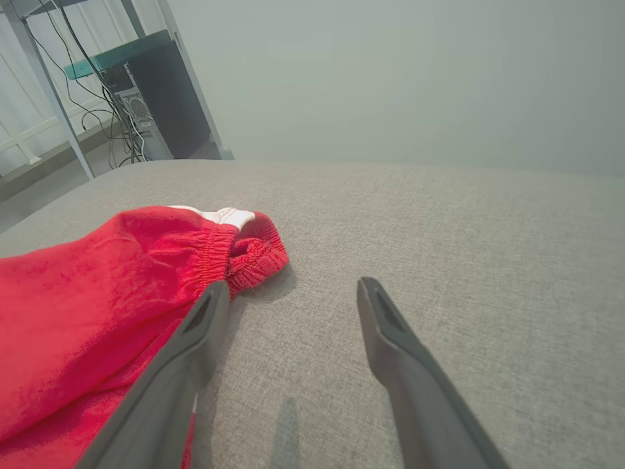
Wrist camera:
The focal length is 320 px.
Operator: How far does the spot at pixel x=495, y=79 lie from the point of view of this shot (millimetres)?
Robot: About 457 millimetres.
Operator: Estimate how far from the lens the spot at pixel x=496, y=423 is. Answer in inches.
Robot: About 5.2 inches.
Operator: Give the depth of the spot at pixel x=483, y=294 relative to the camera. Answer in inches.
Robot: About 7.3 inches.
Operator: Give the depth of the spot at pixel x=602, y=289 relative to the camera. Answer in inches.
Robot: About 6.8 inches.
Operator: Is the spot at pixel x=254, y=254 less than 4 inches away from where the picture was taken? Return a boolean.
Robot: False
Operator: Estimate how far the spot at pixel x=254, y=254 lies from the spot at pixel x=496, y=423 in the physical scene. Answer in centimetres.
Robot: About 13.4 centimetres.
